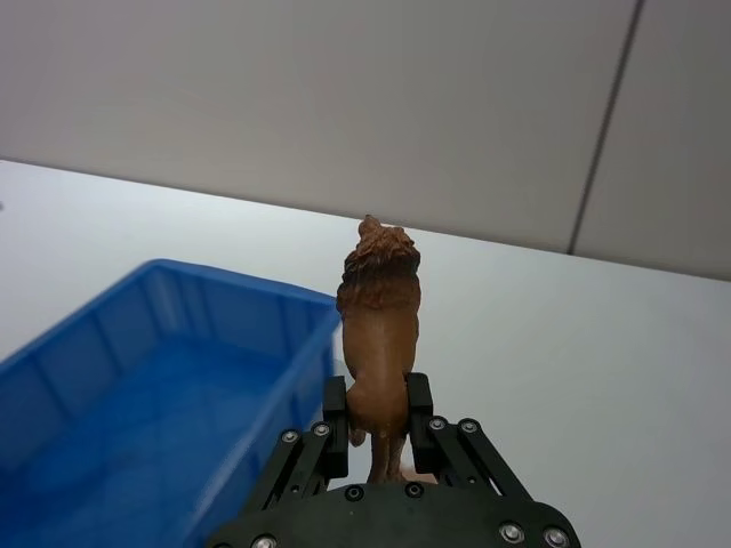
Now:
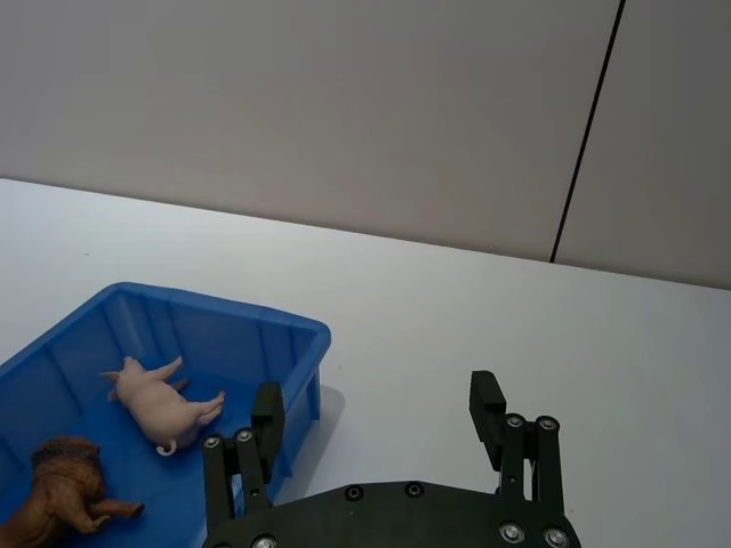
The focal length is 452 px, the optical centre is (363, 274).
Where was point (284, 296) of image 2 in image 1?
[307, 277]
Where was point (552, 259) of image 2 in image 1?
[570, 251]
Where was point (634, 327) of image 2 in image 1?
[644, 318]
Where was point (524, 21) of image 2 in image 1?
[544, 16]
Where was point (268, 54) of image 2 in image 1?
[298, 48]
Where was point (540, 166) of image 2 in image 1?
[558, 158]
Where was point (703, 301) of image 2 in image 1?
[717, 296]
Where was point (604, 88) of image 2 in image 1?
[622, 82]
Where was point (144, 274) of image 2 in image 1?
[178, 254]
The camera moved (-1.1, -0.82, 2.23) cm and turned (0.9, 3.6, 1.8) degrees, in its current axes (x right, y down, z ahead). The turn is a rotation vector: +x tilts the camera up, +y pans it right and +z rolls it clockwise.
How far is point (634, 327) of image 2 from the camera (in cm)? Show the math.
Match in image 1: (644, 318)
Lens distortion: small
With the camera's turn undone = (644, 318) rotated by (-0.9, -3.6, -1.8) degrees = (608, 315)
Parallax in x = 608 - 634 = -26 px
Pixels from centre = 608 - 363 = 245 px
Depth = (focal length * move right - pixels from centre * move ahead) / parallax = (452 * (-1.1) - 245 * 2.23) / (-26) = (-497.2 - 546.35) / (-26) = -1043.55 / (-26) = 40.1 cm
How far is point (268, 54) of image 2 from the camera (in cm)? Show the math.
Match in image 1: (298, 48)
Lens distortion: small
With the camera's turn undone = (298, 48) rotated by (-0.9, -3.6, -1.8) degrees = (262, 57)
Parallax in x = 262 - 268 = -6 px, too small to triangulate
Estimated depth ~ 44.8 cm
